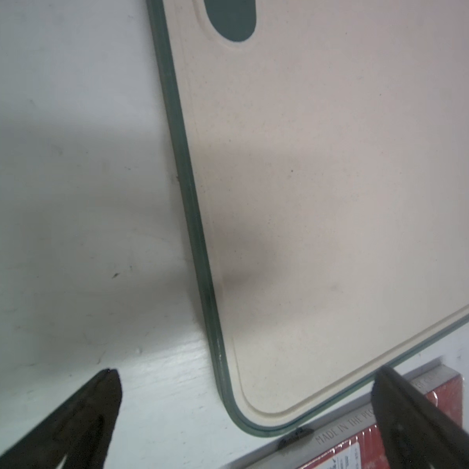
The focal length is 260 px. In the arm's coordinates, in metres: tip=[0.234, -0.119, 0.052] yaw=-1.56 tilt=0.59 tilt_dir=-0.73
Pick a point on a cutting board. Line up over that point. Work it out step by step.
Cutting board: at (365, 124)
Where the gripper would land: (214, 333)
Offset right in the image ≈ 0.097 m
Offset up in the image ≈ 0.110 m
Image right, in the arm's axes = (cos(yaw), sin(yaw)) = (cos(-1.56), sin(-1.56)) = (0.011, -1.000)
Image up, in the arm's axes = (-sin(yaw), cos(yaw)) = (1.000, 0.011)
Move = offset right × image right + offset up × image up = 0.097 × (0.011, -1.000) + 0.110 × (1.000, 0.011) = (0.111, -0.096) m
New position = tip + move = (0.234, -0.119) + (0.111, -0.096) = (0.345, -0.215) m
Distance to move = √(0.111² + (-0.096)²) = 0.147 m
Lined up before moving (within 0.02 m)? 0.147 ≥ 0.02, so no
